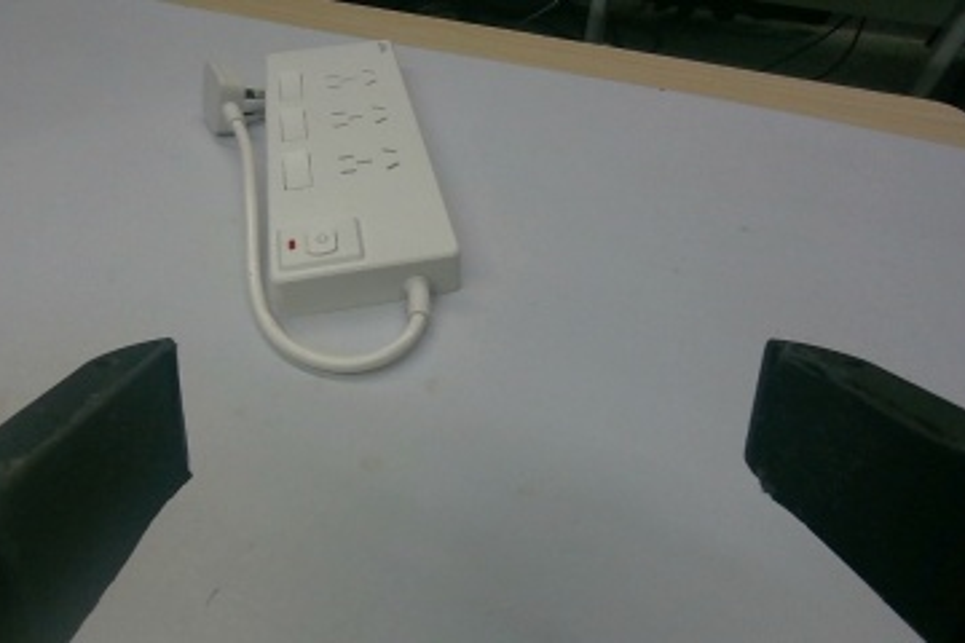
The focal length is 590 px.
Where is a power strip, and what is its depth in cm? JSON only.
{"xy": [360, 231], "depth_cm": 27.1}
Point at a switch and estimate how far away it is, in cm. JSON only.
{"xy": [298, 162], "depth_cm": 30.7}
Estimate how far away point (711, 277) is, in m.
0.278
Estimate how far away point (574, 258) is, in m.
0.289
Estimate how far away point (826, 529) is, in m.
0.077
